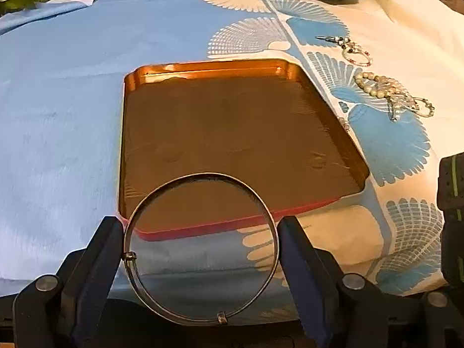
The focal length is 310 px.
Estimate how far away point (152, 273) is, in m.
0.255
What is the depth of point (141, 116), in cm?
37.6
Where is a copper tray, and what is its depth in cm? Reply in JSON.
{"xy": [253, 120], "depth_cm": 37.2}
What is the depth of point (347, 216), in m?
0.274
